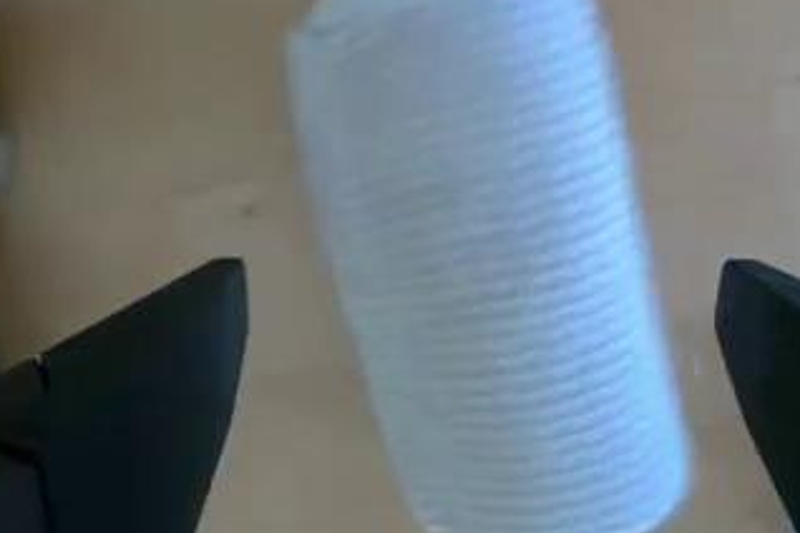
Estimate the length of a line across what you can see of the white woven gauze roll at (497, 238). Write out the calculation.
Physical size ~ 5.5 cm
Opposite edges: (336, 271), (637, 211)
Size in the image = sqrt((637 - 336)**2 + (271 - 211)**2) = 307 px
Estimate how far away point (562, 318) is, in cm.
13.6
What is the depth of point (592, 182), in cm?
13.7
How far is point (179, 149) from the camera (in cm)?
18.3
